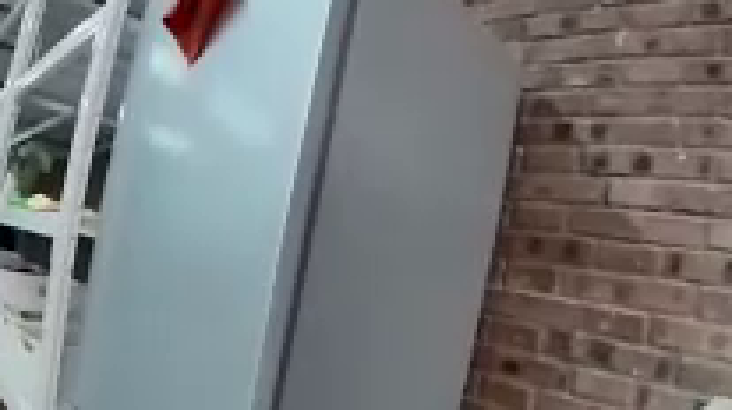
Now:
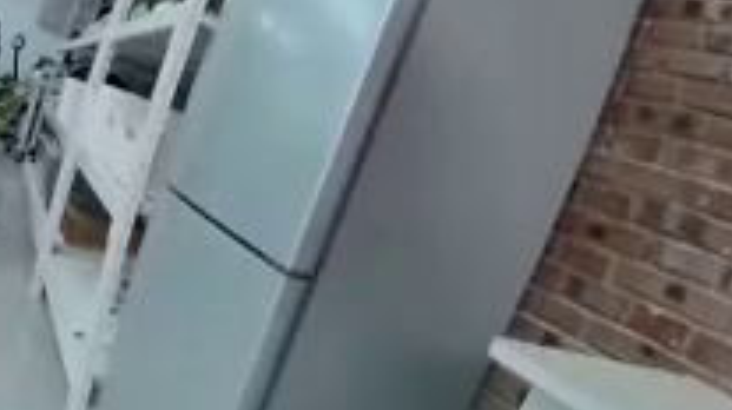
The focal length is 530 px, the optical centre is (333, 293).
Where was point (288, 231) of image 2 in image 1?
out of view
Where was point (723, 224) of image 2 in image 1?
[628, 346]
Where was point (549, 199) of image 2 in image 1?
[462, 348]
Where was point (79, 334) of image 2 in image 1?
out of view
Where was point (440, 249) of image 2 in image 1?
out of view
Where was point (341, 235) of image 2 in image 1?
out of view
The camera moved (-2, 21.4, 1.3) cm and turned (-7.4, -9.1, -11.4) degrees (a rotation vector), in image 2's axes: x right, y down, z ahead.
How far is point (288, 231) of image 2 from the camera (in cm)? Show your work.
Match in image 1: out of view, so can't triangulate
Depth by eye: about 63.7 cm
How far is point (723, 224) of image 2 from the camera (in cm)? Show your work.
Match in image 1: (628, 346)
Lens distortion: too large to triangulate
Depth by eye: about 76.1 cm
